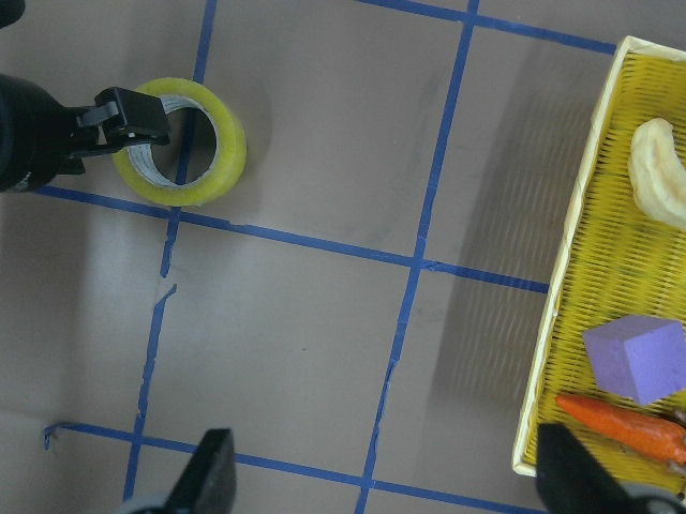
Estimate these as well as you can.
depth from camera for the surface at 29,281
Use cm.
Roughly 49.6 centimeters.

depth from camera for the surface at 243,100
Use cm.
Roughly 47.4 centimeters.

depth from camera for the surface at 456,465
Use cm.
Roughly 51.2 centimeters.

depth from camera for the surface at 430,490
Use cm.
Roughly 51.6 centimeters.

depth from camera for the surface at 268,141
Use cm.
Roughly 47.8 centimeters.

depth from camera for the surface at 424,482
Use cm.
Roughly 51.5 centimeters.

